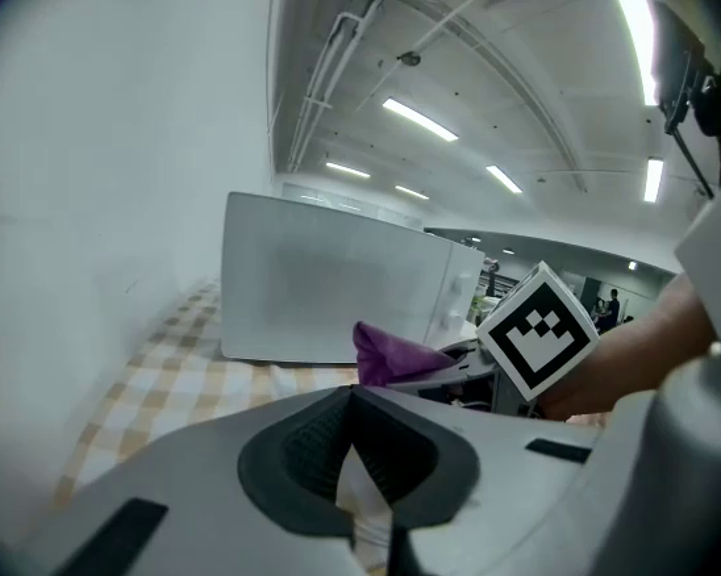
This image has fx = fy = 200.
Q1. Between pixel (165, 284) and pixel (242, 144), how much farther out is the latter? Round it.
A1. Depth difference is 62 centimeters.

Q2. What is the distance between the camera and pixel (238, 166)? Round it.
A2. Its depth is about 112 centimeters.

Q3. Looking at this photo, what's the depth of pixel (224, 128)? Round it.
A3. It's 66 centimeters away.

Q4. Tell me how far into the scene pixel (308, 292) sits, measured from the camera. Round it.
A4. Close to 28 centimeters.

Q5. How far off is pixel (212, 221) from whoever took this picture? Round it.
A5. It's about 83 centimeters away.

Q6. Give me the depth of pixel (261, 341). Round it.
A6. Maybe 27 centimeters.

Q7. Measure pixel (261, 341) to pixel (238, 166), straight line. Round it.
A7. Around 144 centimeters.

